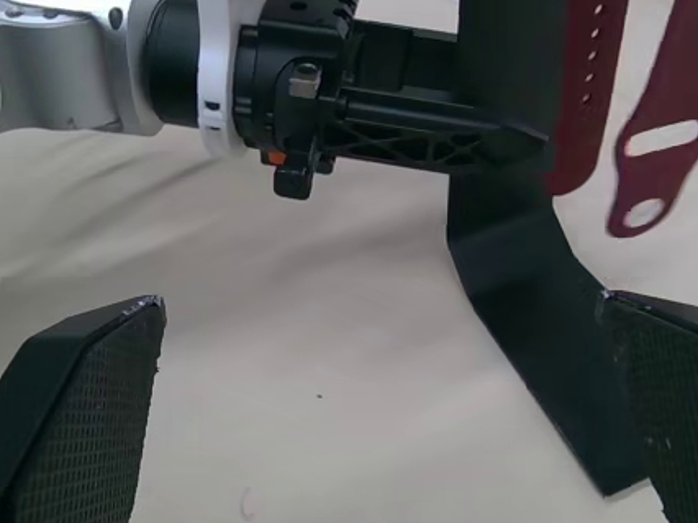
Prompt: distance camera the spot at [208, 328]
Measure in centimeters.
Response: 27.0 centimeters.

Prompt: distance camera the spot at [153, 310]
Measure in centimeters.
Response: 9.5 centimeters.

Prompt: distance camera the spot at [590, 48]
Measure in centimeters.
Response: 18.7 centimeters.

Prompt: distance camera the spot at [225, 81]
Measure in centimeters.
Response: 19.9 centimeters.

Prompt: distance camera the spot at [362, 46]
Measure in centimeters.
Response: 22.3 centimeters.

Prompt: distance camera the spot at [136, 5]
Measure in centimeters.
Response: 20.4 centimeters.

